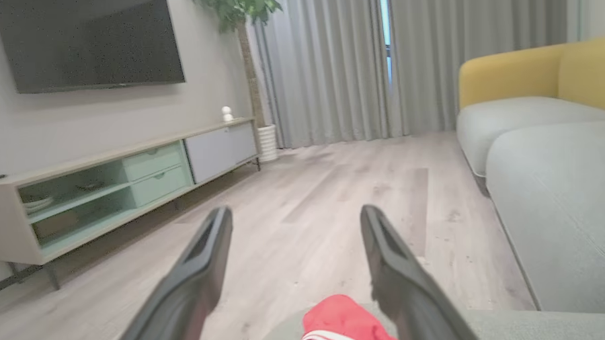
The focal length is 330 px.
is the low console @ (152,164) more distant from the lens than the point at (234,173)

no

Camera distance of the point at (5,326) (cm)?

about 114.5 cm

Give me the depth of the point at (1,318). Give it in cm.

about 120.3 cm

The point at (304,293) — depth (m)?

about 1.081 m

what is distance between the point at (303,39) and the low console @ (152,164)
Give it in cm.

about 241.3 cm

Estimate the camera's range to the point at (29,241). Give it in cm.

about 130.5 cm

